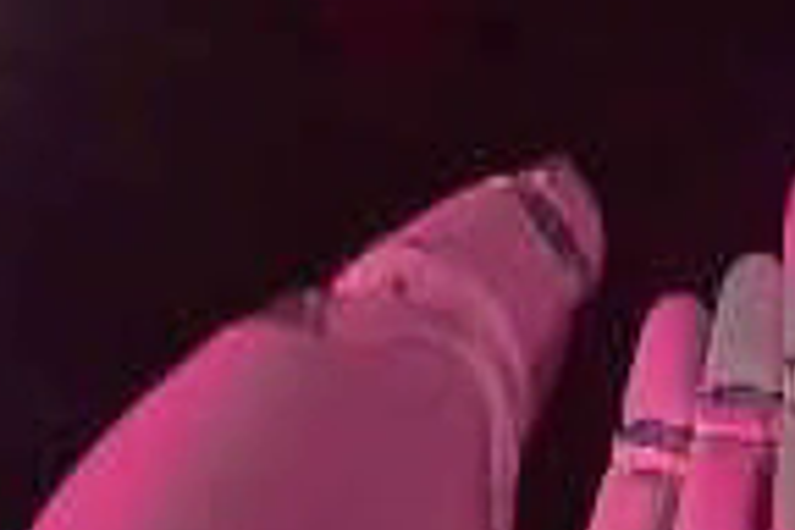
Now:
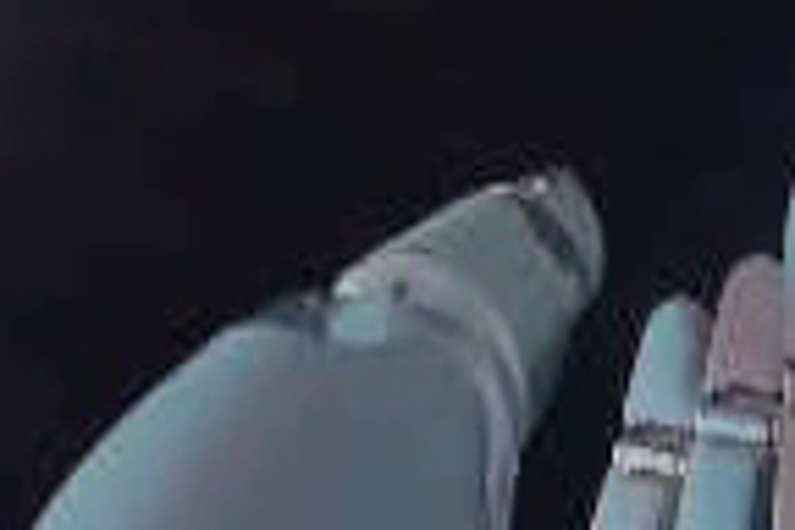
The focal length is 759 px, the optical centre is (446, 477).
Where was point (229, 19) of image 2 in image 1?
[250, 14]
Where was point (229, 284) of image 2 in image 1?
[234, 282]
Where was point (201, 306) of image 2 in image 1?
[206, 304]
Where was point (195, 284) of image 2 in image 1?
[218, 278]
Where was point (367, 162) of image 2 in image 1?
[389, 157]
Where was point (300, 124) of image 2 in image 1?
[322, 119]
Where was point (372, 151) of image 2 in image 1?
[395, 146]
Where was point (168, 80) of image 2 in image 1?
[189, 75]
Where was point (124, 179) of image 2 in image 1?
[146, 174]
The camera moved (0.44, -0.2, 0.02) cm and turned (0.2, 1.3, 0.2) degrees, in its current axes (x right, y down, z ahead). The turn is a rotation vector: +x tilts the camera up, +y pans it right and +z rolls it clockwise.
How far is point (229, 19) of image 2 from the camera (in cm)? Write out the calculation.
Same point in image 1: (250, 14)
Lens distortion: too large to triangulate
Depth by eye ≈ 80.4 cm
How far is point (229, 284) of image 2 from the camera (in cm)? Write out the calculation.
Same point in image 1: (234, 282)
Lens distortion: too large to triangulate
Depth by eye ≈ 72.5 cm
